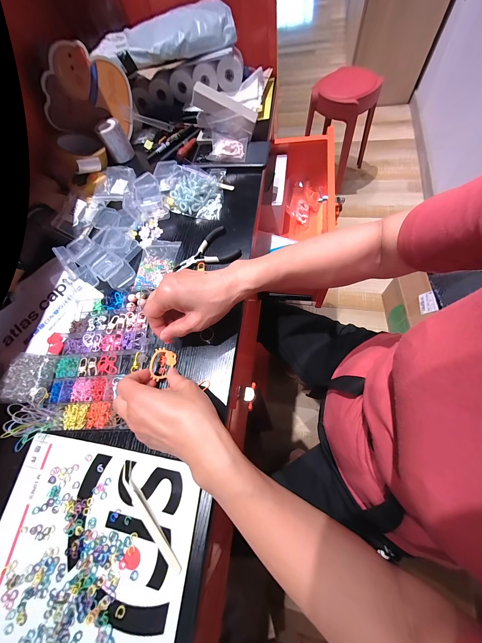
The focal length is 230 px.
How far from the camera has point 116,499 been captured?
268 mm

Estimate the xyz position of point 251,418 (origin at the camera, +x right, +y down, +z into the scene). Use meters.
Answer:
(0.038, 0.339, 0.791)

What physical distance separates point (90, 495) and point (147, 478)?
7.5 centimetres

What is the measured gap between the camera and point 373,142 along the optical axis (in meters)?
1.37

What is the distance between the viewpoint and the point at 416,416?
0.717 feet

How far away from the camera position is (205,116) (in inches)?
17.89

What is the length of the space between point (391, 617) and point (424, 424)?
14.4cm

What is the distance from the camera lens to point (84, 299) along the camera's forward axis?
386 mm

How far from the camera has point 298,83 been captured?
162.1 centimetres

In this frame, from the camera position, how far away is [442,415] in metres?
0.20

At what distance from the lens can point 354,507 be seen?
38.5 centimetres

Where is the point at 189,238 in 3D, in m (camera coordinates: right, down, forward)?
(-0.094, -0.152, 0.415)

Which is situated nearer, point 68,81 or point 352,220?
point 68,81

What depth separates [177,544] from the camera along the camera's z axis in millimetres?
239

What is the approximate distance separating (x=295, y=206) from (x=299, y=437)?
0.84 meters

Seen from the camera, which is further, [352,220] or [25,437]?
[352,220]

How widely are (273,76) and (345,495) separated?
36.46 inches

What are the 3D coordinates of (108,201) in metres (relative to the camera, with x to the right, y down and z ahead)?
(-0.264, -0.238, 0.450)

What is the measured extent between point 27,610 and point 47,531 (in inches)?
2.57

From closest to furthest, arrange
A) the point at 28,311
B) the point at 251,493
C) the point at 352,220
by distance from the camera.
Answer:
the point at 251,493 → the point at 28,311 → the point at 352,220

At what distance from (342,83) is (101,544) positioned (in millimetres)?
1545

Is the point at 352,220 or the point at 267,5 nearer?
the point at 267,5

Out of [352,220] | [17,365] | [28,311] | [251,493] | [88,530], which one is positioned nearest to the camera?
[251,493]
